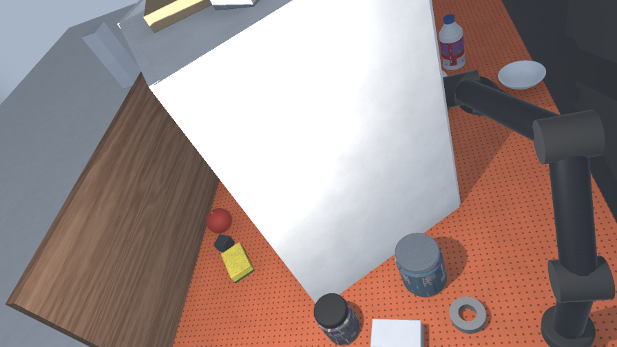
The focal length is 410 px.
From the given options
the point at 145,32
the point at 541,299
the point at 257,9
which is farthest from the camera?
the point at 541,299

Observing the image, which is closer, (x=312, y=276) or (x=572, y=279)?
(x=572, y=279)

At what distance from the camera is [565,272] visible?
1.801 feet

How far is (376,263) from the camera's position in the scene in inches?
35.26

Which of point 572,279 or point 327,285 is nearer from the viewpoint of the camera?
point 572,279

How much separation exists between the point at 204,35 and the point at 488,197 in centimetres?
70.8

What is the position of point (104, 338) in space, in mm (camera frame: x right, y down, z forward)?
(-386, 312, 778)

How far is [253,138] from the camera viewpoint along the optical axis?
572 mm

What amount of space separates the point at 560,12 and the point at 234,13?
0.946m

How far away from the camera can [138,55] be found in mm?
547

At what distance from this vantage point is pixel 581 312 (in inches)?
23.19

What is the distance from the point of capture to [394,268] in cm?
88.8

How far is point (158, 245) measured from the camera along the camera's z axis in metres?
0.969

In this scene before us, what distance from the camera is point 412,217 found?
865mm

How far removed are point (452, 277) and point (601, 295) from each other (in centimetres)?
31.2

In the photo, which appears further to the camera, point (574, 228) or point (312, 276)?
point (312, 276)

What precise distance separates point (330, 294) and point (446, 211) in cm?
32.7

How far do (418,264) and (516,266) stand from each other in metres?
0.208

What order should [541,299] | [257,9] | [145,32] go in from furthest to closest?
[541,299]
[145,32]
[257,9]

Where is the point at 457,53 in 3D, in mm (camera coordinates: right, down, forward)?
(437, -353, 1207)

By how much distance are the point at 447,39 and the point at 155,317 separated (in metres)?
1.054

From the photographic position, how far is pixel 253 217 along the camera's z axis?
65.7cm

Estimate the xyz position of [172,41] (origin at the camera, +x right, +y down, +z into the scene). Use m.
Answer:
(-0.178, -0.173, 0.539)
